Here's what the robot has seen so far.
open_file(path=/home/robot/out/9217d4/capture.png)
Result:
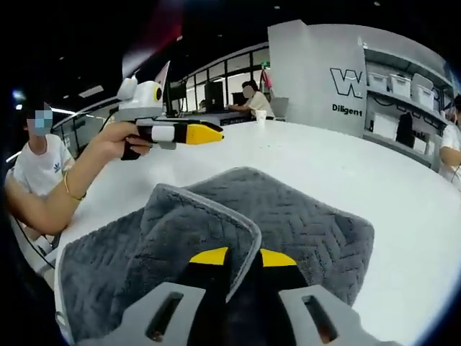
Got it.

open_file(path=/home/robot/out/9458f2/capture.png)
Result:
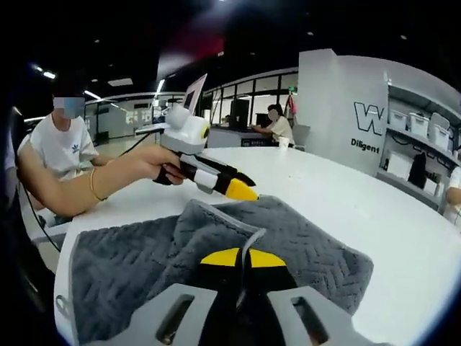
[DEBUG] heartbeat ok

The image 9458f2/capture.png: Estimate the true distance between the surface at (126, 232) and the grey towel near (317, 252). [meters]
0.259 metres
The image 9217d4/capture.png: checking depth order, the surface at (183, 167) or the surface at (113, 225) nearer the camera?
The surface at (113, 225)
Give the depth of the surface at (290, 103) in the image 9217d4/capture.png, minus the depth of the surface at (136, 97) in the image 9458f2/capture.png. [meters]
-2.141 metres
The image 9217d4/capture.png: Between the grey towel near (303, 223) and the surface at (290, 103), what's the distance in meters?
2.698 metres
